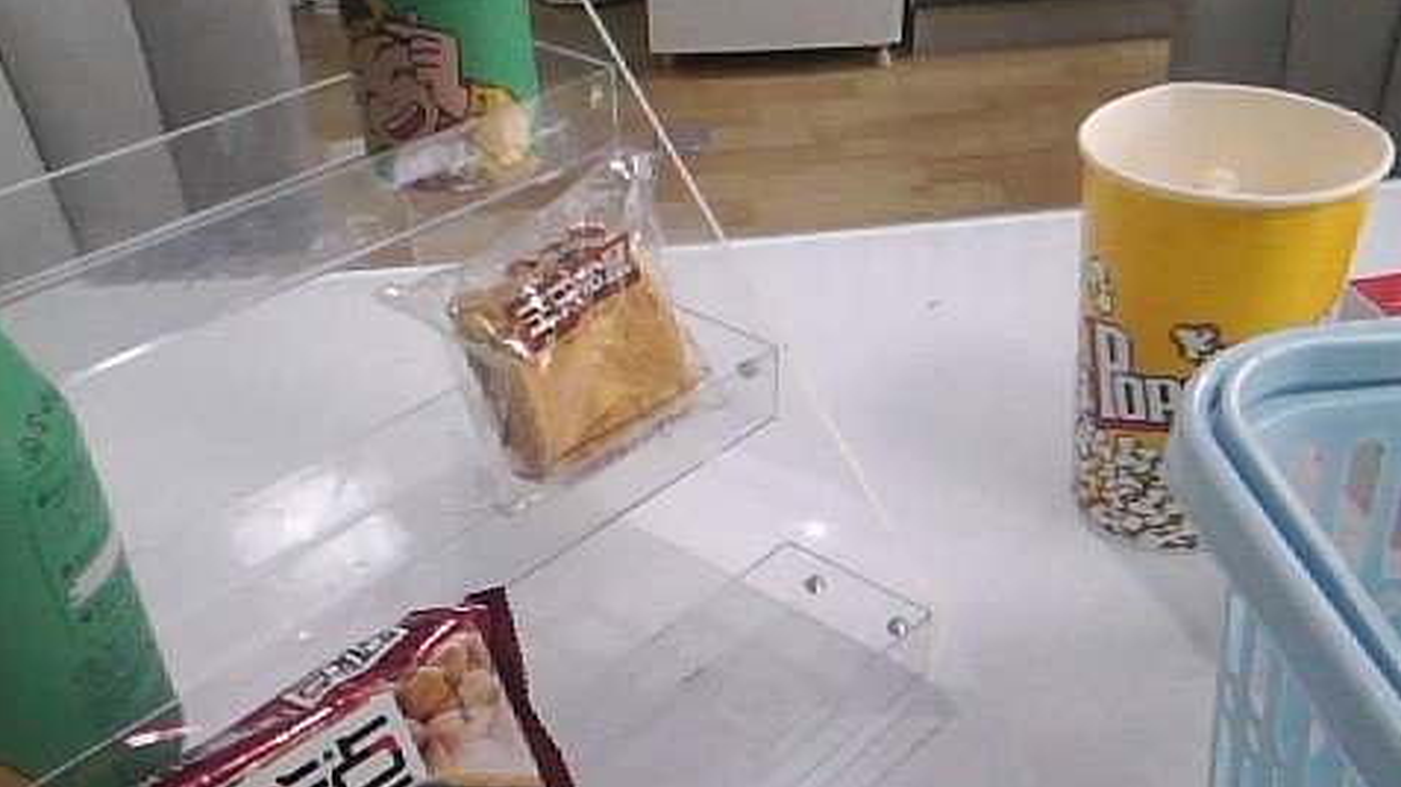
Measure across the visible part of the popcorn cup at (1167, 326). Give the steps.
Physical span ≈ 19.8 cm
Edge pixels: (1094, 524), (1256, 89)
Span in pixels = √((1256 - 1094)² + (524 - 89)²) = 464 px
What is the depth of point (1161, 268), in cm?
57.0
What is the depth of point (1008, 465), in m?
0.718
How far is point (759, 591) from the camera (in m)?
0.645
